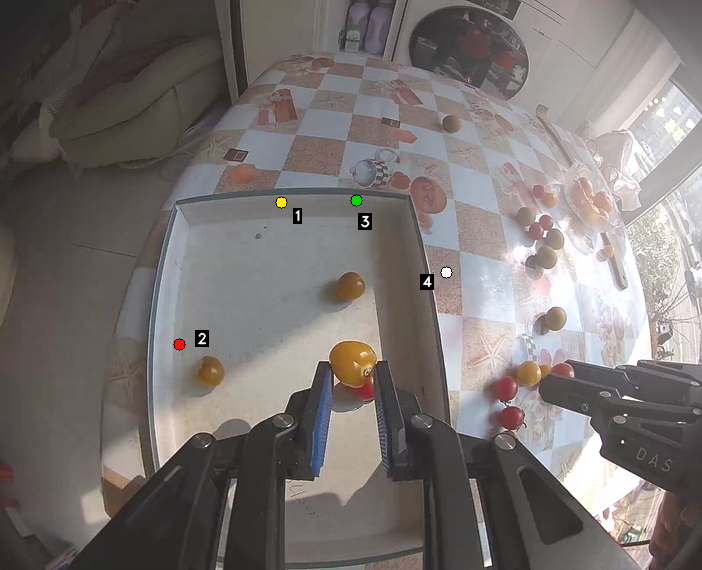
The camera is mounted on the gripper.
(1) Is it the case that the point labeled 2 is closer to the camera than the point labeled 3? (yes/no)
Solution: yes
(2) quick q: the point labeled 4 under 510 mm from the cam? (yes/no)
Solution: yes
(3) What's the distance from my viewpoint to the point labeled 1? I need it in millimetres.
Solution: 215 mm, roughly.
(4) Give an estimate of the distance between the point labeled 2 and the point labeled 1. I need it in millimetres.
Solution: Just about 146 mm.
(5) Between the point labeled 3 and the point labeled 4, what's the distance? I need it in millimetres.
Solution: 105 mm
